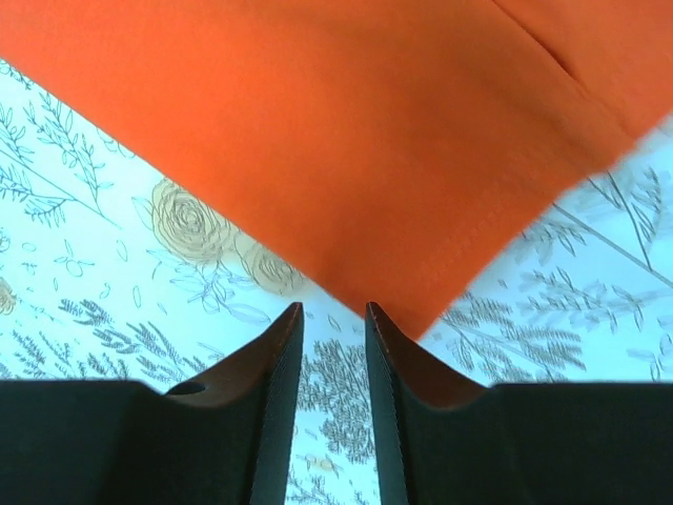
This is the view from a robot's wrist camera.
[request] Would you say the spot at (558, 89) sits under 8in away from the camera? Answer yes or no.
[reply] yes
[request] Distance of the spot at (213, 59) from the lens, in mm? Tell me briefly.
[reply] The camera is separated from the spot at (213, 59) by 137mm.
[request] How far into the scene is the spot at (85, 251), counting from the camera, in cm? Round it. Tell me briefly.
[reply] The spot at (85, 251) has a depth from the camera of 20cm.
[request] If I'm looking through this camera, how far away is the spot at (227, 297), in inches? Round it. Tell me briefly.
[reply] The spot at (227, 297) lies at roughly 7in from the camera.
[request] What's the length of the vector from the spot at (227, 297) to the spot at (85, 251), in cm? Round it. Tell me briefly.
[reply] Going straight from the spot at (227, 297) to the spot at (85, 251) covers 7cm.
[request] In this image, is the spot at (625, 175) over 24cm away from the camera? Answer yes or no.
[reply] no
